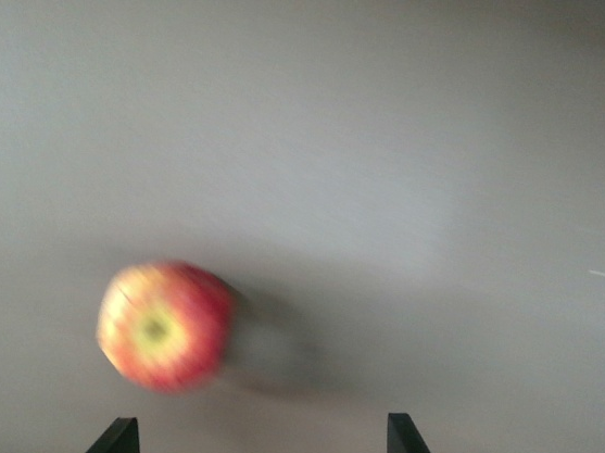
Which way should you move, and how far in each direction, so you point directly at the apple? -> Left 5.3 cm, then up 3.4 cm
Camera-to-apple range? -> 21.2 cm
